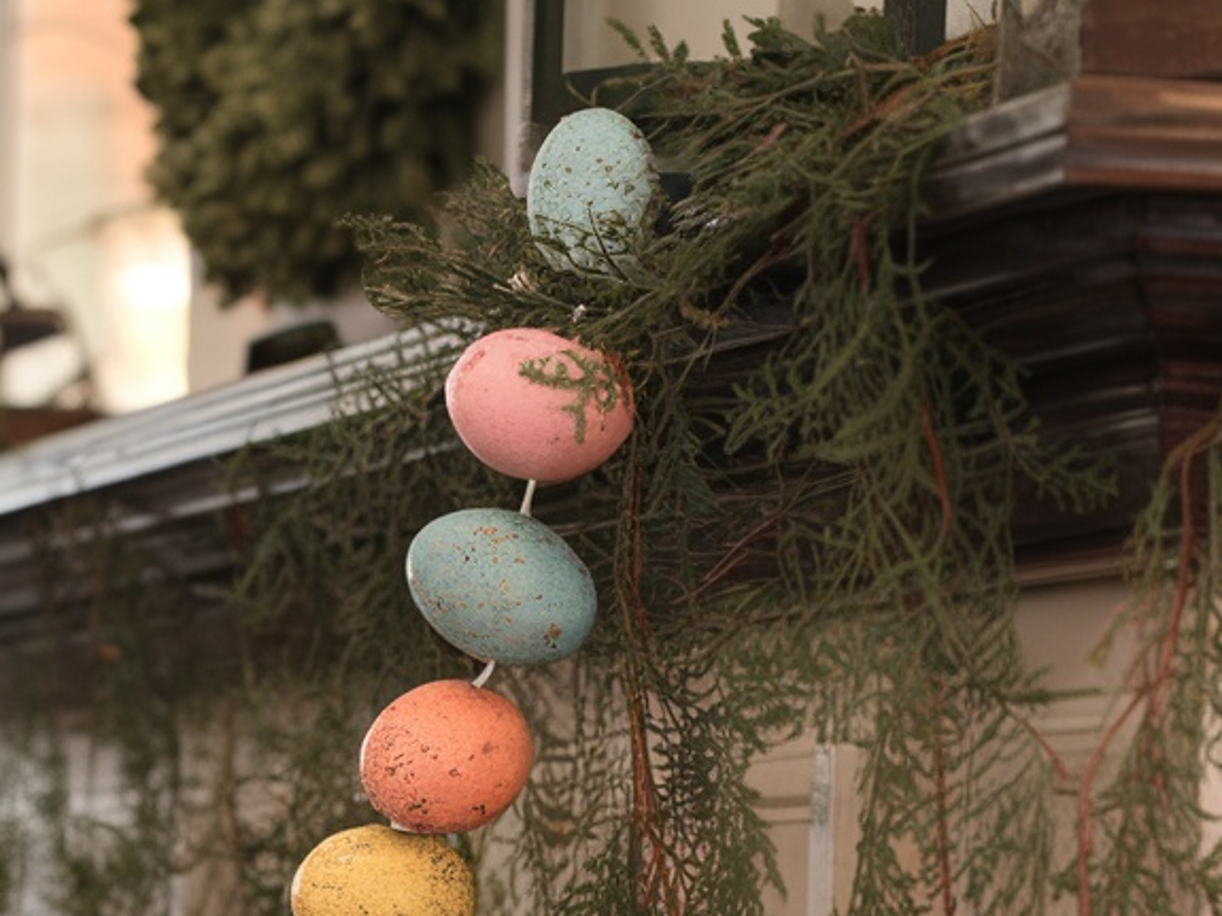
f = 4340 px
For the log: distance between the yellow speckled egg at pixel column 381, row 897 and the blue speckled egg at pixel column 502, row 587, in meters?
0.10 meters

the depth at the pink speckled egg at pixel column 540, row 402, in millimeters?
1198 millimeters

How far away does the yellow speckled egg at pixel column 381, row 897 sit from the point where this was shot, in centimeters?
126 centimeters

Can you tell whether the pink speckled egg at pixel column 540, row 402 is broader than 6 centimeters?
No

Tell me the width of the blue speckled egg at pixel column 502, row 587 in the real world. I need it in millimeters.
43 millimeters

